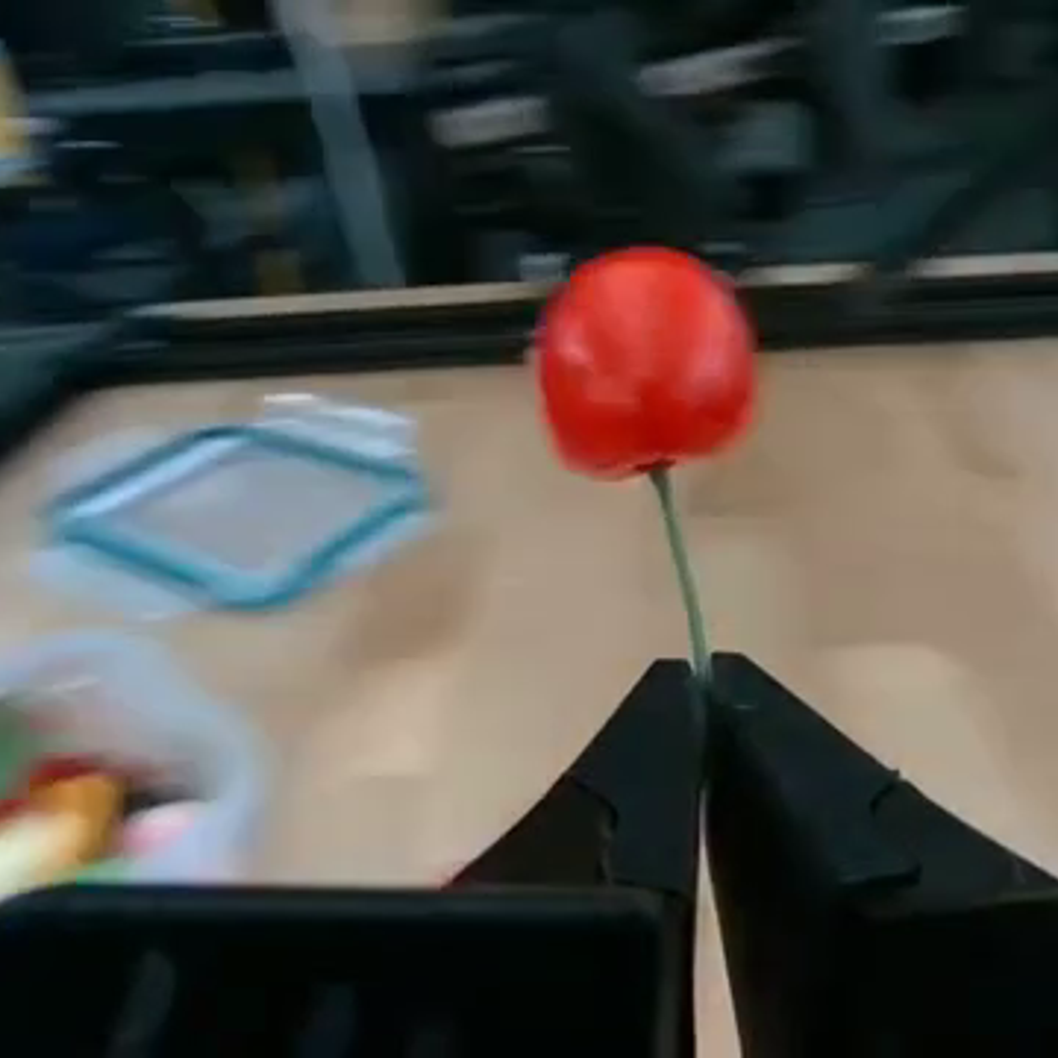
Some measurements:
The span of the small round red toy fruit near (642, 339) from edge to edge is 2 cm.
